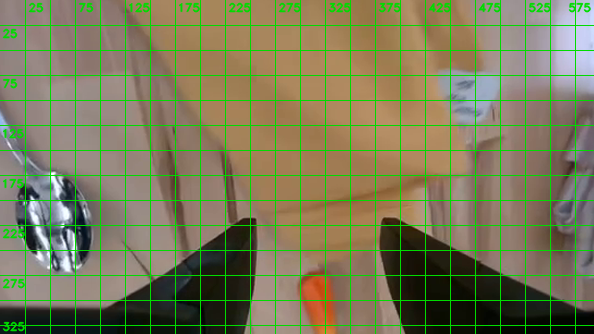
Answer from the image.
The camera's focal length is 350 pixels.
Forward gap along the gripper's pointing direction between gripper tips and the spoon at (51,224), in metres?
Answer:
Roughly 0.062 meters ahead of the tips.
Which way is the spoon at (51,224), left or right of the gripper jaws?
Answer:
For the spoon at (51,224), it's left.
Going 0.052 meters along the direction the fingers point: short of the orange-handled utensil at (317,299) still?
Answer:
Yep.
